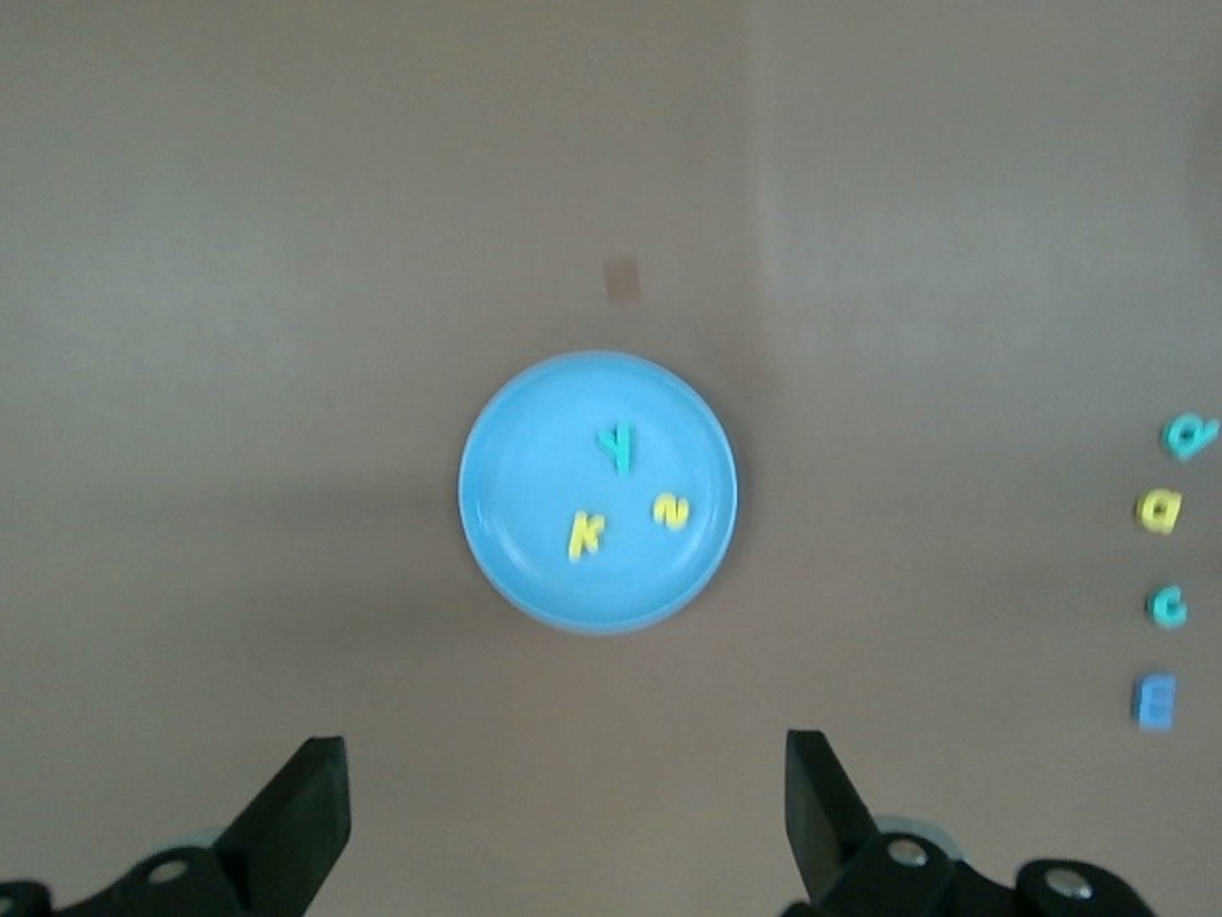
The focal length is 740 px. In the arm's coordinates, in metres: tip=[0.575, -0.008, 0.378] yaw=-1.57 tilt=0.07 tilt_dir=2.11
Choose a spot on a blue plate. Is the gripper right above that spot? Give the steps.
Blue plate: at (518, 554)
Going straight down, the gripper lands at: (634, 487)
Offset right in the picture ≈ -0.086 m
Offset up in the picture ≈ -0.050 m
Picture right, in the arm's axes = (cos(yaw), sin(yaw)) = (cos(-1.57), sin(-1.57)) = (0.001, -1.000)
Picture up, in the arm's axes = (-sin(yaw), cos(yaw)) = (1.000, 0.001)
Move = offset right × picture right + offset up × picture up = -0.086 × (0.001, -1.000) + (-0.050) × (1.000, 0.001) = (-0.050, 0.086) m
New position = tip + move = (0.575, -0.008) + (-0.050, 0.086) = (0.525, 0.078) m
Length of the move = √((-0.050)² + 0.086²) = 0.099 m
Lined up (within 0.02 m)? 0.099 ≥ 0.02, so no
